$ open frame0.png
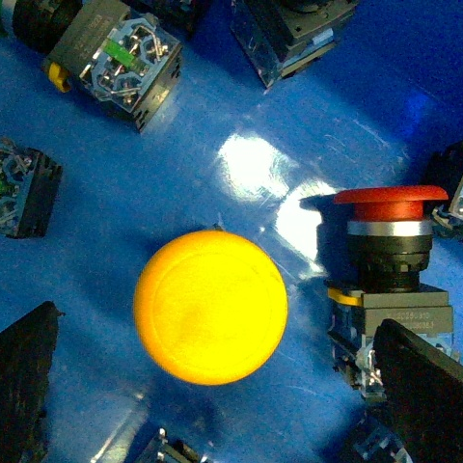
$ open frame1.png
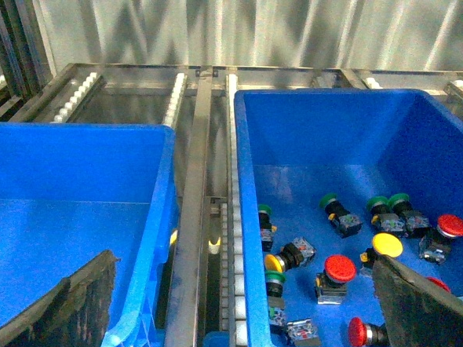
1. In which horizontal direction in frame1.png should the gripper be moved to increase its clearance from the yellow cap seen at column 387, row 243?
left
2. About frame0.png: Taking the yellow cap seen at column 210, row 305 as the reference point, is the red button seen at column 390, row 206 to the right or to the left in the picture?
right
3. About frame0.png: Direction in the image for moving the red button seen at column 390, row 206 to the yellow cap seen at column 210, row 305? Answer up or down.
down
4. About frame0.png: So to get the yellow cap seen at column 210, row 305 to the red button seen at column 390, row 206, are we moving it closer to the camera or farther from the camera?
farther
